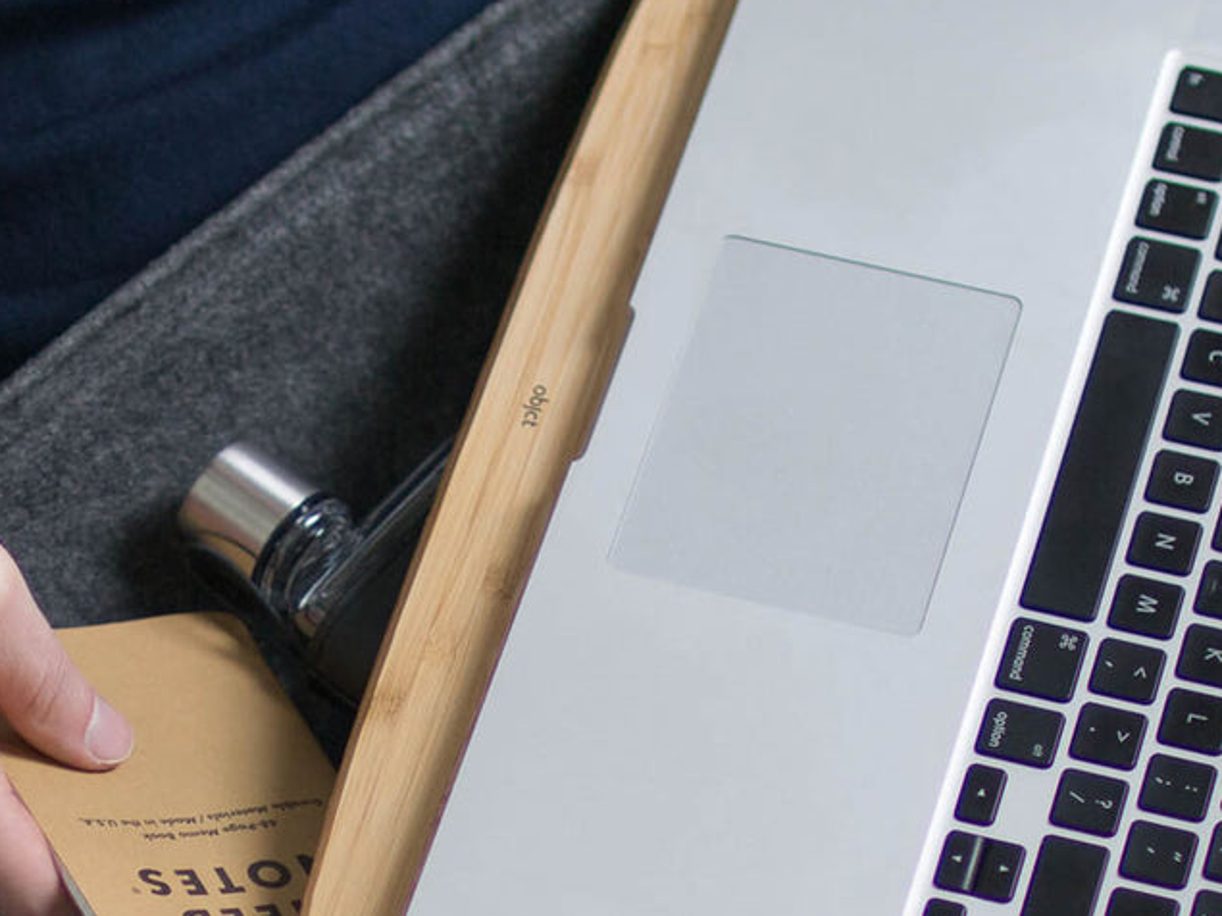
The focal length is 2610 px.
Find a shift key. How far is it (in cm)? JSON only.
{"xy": [1055, 915], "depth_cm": 74.2}
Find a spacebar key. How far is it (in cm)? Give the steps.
Position in the image: (1099, 466)
Opposite edges: (1055, 614), (1145, 318)
Apparent size = √((1145 - 1055)² + (614 - 318)²) = 309 px
Physical size ≈ 9.4 cm
Distance from the camera = focal length × physical size / apparent size = 2610 × 9.4 / 309 = 79.4 cm
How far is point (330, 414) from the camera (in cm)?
96.7
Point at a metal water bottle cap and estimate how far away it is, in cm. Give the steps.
Position in the image: (241, 505)
Opposite edges: (197, 543), (281, 466)
Apparent size = √((281 - 197)² + (543 - 466)²) = 114 px
Physical size ≈ 4.0 cm
Distance from the camera = focal length × physical size / apparent size = 2610 × 4.0 / 114 = 91.6 cm
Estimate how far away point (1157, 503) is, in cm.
78.4
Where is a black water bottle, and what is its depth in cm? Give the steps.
Position in the image: (312, 555)
Opposite edges: (203, 472), (391, 614)
Apparent size = √((391 - 203)² + (614 - 472)²) = 236 px
Physical size ≈ 8.1 cm
Distance from the camera = focal length × physical size / apparent size = 2610 × 8.1 / 236 = 89.6 cm
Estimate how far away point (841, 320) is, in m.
0.817
